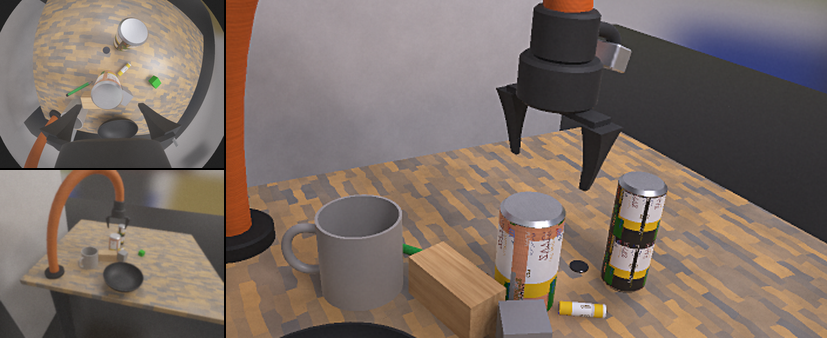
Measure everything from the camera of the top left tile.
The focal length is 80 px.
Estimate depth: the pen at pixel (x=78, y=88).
25.8 cm
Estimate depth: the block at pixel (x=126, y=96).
23.5 cm
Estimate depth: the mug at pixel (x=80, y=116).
21.8 cm
